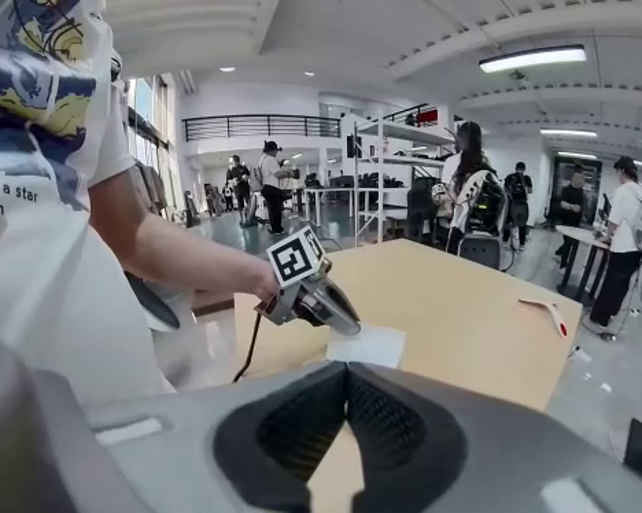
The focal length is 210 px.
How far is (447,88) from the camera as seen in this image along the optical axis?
2.510 metres

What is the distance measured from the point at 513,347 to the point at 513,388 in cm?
13.0

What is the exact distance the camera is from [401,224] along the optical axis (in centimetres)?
243.8

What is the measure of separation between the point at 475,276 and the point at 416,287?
0.917 ft

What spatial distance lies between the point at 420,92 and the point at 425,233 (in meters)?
2.457

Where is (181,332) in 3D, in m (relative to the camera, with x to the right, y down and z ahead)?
(-1.304, 0.692, 1.706)

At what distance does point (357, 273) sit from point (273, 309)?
0.544 m

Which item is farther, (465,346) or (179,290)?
(179,290)

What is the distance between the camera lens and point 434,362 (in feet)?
1.212

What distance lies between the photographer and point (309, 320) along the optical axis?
0.378 metres

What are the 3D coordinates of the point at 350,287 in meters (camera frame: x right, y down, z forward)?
(0.105, 0.112, 0.735)

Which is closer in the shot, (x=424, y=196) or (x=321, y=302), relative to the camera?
(x=321, y=302)

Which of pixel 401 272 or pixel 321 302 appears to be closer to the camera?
pixel 321 302

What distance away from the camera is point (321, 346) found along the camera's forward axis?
18.55 inches

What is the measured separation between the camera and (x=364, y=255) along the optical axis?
103.1 cm

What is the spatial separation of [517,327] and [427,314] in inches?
10.25

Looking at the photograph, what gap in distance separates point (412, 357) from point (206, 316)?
6.790 ft

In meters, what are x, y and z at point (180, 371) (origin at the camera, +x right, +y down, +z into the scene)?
(-1.077, 0.844, 1.311)

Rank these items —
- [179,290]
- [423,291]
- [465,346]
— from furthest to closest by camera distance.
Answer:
1. [179,290]
2. [423,291]
3. [465,346]

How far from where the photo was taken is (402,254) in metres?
1.005

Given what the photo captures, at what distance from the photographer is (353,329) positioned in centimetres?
33.0

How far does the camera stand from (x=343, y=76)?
2.232 metres

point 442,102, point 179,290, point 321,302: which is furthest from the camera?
point 442,102
